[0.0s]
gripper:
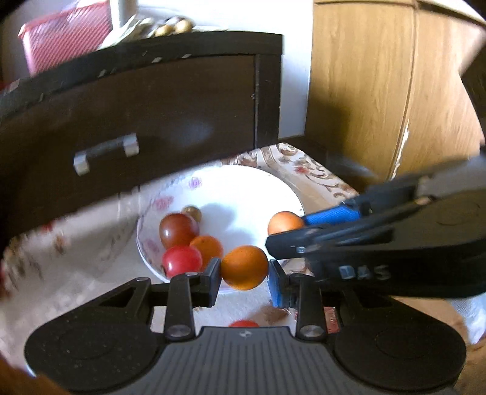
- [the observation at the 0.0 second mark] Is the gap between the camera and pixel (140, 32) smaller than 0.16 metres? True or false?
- False.
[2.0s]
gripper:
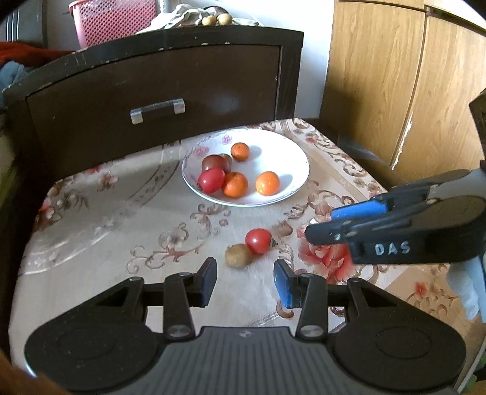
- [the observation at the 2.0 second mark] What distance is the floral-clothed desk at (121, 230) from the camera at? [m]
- It's roughly 0.270 metres from the lens.
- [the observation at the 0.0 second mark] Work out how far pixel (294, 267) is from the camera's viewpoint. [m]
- That's 0.227 metres.
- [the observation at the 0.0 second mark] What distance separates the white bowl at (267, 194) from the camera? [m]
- I'd estimate 0.282 metres.
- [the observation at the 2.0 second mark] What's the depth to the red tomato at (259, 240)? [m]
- Close to 0.243 metres.
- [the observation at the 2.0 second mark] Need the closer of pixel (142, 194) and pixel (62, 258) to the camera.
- Pixel (62, 258) is the nearer one.
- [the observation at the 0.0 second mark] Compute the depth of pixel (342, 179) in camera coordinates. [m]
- I'd estimate 0.830 metres.
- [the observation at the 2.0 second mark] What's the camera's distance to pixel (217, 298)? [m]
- Close to 0.219 metres.
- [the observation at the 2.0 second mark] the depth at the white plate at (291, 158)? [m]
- Somewhere near 0.345 metres.
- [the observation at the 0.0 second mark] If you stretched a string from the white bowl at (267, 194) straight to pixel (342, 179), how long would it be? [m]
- About 0.663 metres apart.
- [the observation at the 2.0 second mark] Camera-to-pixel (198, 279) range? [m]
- It's roughly 0.110 metres from the lens.
